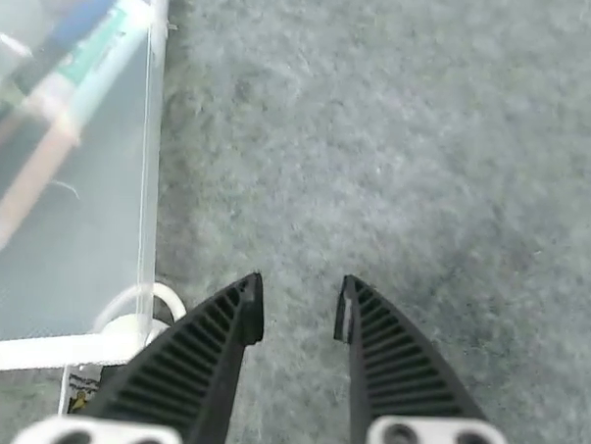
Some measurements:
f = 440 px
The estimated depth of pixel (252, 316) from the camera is 0.121 meters.
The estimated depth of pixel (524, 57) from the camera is 0.270 meters.
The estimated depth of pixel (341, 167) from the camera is 0.237 meters.
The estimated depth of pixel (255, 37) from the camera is 0.258 meters.
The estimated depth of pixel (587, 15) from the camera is 0.286 meters.
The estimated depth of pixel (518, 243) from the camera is 0.229 meters.
